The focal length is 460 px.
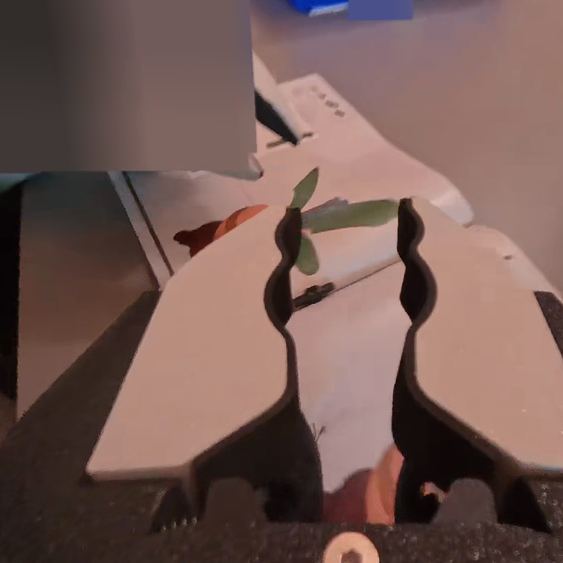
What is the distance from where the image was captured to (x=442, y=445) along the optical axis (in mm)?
68

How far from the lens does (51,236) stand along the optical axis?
285 millimetres

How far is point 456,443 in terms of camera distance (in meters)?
0.07

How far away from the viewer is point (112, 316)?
0.819 feet

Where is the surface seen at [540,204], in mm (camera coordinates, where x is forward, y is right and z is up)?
(271, 170, 50)

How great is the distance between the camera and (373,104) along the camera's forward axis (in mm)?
348

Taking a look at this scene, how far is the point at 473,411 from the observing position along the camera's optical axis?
2.64 inches

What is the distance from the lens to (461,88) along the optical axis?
0.35m

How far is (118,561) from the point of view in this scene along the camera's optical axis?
56 millimetres

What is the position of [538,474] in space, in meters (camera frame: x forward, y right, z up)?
(0.059, 0.035, -0.026)

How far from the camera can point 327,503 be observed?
0.19 meters

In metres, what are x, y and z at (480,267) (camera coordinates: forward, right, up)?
(0.093, 0.044, 0.003)
